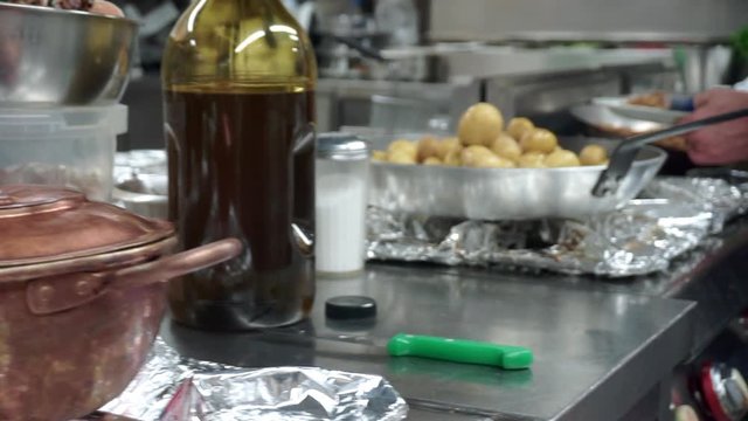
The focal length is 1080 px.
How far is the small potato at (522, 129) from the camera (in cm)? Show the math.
Endpoints: (509, 134), (528, 118)
True span ≈ 2.5 cm
Apparent span = sqrt((528 - 509)^2 + (134 - 118)^2) = 25 px
Depth = focal length * true span / apparent span = 1080 * 2.5 / 25 = 108.0 cm
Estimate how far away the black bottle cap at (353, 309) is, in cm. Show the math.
Endpoints: (324, 307), (376, 307)
True span ≈ 3.8 cm
Apparent span = 376 - 324 = 52 px
Depth = focal length * true span / apparent span = 1080 * 3.8 / 52 = 78.9 cm
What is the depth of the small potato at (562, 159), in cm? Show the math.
Endpoints: (543, 161), (579, 159)
True span ≈ 3.4 cm
Apparent span = sqrt((579 - 543)^2 + (161 - 159)^2) = 36 px
Depth = focal length * true span / apparent span = 1080 * 3.4 / 36 = 102.0 cm
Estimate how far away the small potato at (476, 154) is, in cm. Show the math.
Endpoints: (460, 154), (492, 154)
True span ≈ 3.0 cm
Apparent span = 492 - 460 = 32 px
Depth = focal length * true span / apparent span = 1080 * 3.0 / 32 = 101.2 cm
